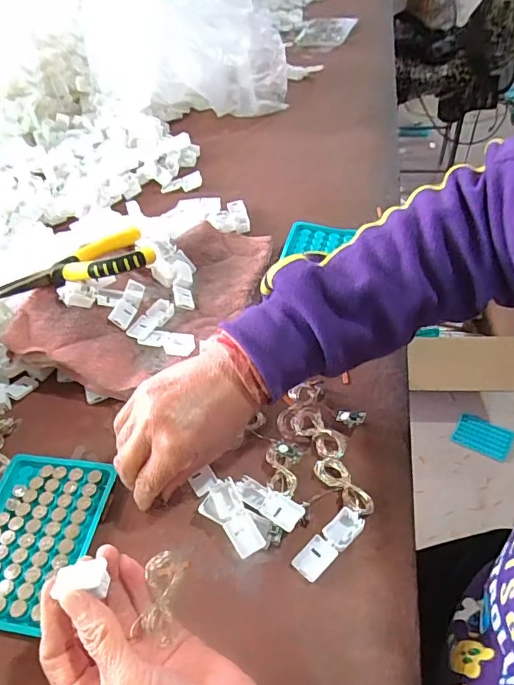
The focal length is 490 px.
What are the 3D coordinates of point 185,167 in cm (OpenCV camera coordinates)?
(-10.4, -23.8, 73.0)

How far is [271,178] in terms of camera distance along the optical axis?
698 mm

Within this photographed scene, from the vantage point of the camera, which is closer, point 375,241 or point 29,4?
point 375,241

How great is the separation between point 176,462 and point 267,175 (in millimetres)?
500

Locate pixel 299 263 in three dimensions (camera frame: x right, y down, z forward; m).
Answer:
(0.028, -0.051, 0.349)

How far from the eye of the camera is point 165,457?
0.304 m

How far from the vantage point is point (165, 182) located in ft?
2.293

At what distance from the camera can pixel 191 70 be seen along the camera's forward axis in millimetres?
762

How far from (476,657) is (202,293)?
0.387 m

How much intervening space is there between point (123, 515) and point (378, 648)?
199mm

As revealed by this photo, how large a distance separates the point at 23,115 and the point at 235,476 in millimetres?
678

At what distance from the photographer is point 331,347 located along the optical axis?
13.48 inches

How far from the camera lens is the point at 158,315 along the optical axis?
482 millimetres

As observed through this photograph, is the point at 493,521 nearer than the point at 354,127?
No

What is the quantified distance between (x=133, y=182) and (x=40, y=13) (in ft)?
1.599

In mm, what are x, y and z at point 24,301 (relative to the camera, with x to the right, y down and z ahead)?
(-223, -36, 467)

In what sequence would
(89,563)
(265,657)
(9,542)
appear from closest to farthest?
(89,563)
(265,657)
(9,542)

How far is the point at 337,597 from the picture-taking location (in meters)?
0.298

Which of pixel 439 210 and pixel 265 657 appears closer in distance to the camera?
pixel 265 657

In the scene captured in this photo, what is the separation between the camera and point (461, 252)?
1.088 feet

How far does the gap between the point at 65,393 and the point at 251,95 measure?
563 millimetres

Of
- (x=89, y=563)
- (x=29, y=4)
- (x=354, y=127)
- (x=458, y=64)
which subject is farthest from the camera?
(x=458, y=64)

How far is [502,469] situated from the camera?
116.2cm
